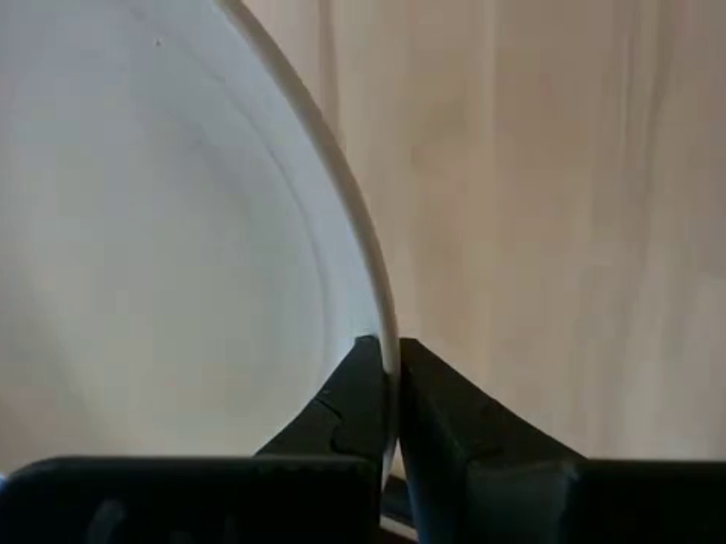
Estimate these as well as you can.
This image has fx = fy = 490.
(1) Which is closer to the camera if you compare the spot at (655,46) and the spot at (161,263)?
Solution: the spot at (161,263)
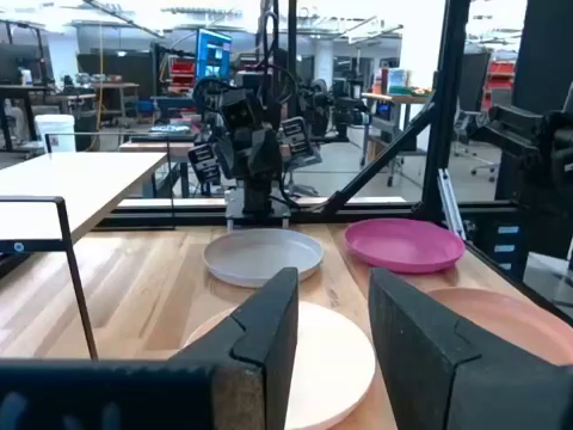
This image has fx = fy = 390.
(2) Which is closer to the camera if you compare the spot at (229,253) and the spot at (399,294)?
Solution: the spot at (399,294)
